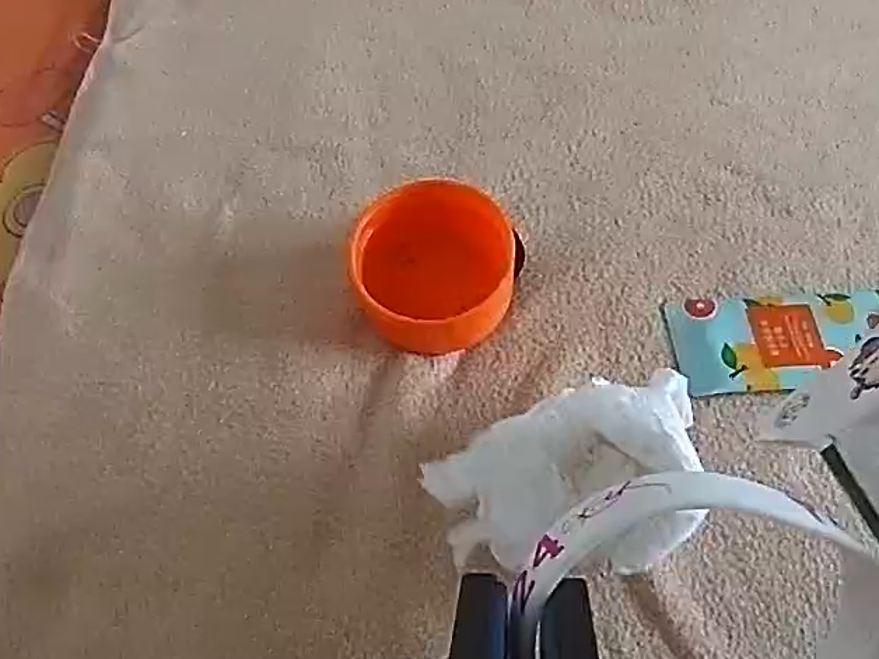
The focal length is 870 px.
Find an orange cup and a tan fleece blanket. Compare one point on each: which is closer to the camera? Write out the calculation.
Orange cup: at (431, 255), depth ~ 24.2 cm
Tan fleece blanket: at (206, 551), depth ~ 20.2 cm
Comparison: 20.2 < 24.2
Closer to the camera: tan fleece blanket
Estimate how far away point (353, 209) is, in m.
0.273
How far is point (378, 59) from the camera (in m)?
0.318
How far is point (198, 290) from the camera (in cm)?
24.6
